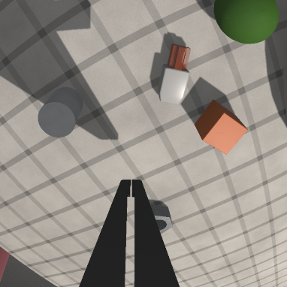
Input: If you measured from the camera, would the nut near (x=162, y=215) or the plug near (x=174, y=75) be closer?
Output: plug
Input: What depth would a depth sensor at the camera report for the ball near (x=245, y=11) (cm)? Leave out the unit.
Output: 10.7
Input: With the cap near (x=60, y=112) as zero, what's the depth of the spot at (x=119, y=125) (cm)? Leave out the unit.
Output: 3.9
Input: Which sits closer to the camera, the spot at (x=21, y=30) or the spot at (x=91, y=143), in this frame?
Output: spot at (x=21, y=30)
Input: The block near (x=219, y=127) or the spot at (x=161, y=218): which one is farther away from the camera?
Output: spot at (x=161, y=218)
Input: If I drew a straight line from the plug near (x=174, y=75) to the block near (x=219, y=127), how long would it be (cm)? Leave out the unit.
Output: 4.5
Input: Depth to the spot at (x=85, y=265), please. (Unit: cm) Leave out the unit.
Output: 28.1
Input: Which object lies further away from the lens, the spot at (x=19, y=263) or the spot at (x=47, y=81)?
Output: spot at (x=19, y=263)
